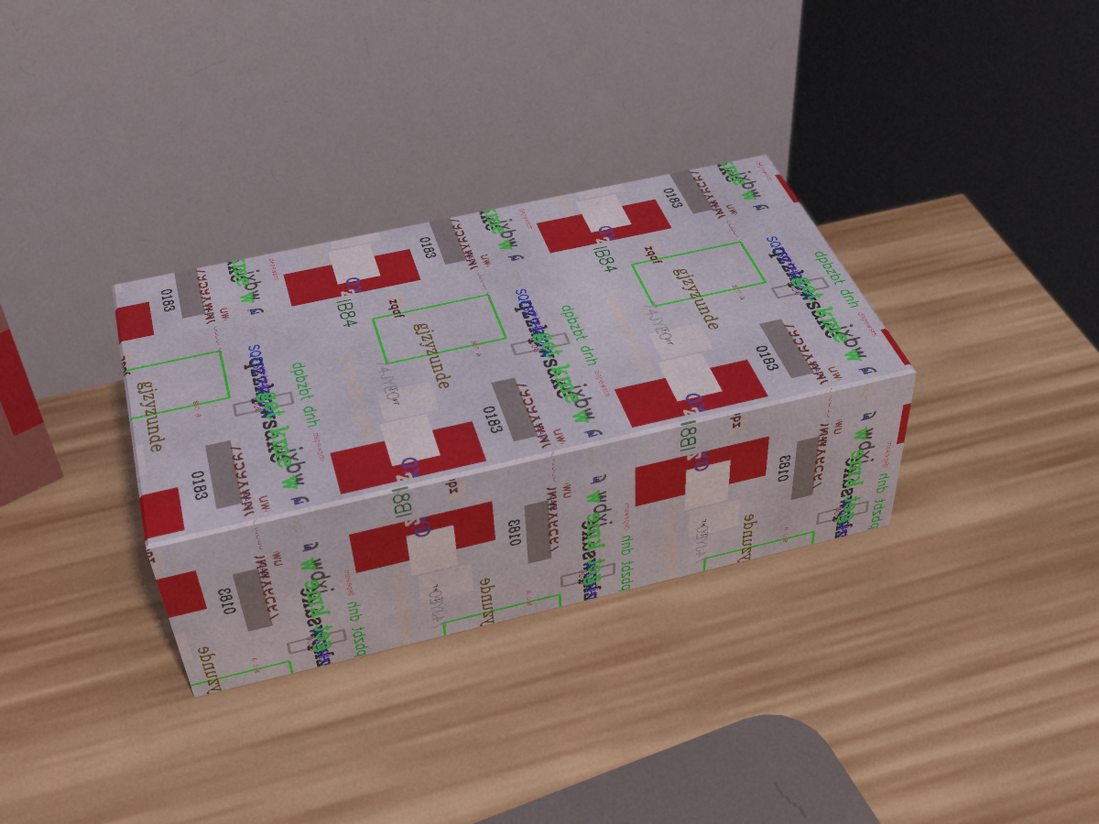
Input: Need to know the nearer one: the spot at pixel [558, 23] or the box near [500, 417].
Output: The box near [500, 417]
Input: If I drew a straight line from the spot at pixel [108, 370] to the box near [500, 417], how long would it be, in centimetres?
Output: Approximately 33.7 cm
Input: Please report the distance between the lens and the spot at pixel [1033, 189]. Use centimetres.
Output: Approximately 199.0 cm
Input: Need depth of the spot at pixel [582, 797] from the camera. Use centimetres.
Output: Approximately 35.1 cm
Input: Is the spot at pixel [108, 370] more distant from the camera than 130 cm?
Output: No
